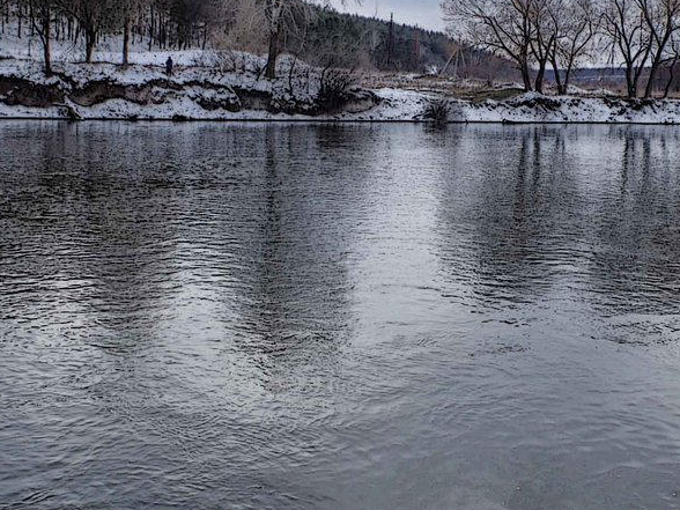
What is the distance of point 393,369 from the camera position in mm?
6344

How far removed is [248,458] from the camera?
496cm

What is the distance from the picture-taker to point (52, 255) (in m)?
10.5

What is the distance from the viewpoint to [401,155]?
2551cm

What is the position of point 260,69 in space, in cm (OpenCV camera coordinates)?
(-511, -1222, 5253)

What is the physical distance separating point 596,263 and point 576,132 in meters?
36.7

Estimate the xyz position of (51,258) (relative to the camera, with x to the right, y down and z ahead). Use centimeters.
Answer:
(-346, 1, 1027)

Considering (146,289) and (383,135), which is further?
(383,135)

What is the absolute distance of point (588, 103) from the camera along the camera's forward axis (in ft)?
191

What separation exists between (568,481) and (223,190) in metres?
12.8

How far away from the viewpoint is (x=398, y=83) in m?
71.5

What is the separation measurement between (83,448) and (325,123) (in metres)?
44.3

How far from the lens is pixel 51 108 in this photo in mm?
47674

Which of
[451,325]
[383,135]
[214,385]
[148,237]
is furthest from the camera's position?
[383,135]

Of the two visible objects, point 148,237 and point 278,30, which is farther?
point 278,30

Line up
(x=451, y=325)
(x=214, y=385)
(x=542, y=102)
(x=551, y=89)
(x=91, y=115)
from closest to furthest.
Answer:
(x=214, y=385) < (x=451, y=325) < (x=91, y=115) < (x=542, y=102) < (x=551, y=89)

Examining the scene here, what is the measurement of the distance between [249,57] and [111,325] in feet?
168

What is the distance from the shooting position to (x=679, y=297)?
8.33 meters

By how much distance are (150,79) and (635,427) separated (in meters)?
48.5

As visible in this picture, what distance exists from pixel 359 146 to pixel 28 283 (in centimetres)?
2127

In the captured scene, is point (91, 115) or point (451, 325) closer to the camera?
point (451, 325)

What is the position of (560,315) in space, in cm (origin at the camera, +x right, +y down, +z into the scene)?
(220, 60, 776)

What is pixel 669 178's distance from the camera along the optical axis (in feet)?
65.4
